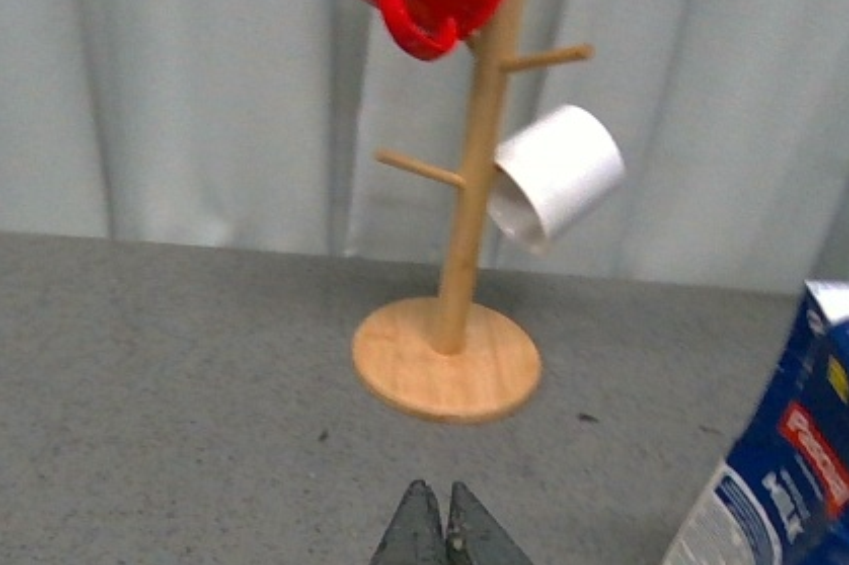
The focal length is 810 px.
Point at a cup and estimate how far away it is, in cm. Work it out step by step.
Pixel: (562, 163)
Edge pixels: (497, 221), (603, 124)
Size in the image = √((603 − 497)² + (221 − 124)²) = 144 px
Actual size ≈ 9.2 cm
Depth = focal length × actual size ÷ size in the image = 810 × 9.2 ÷ 144 = 51.7 cm
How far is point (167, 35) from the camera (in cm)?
59.0
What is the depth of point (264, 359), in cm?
56.2
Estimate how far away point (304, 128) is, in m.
0.62
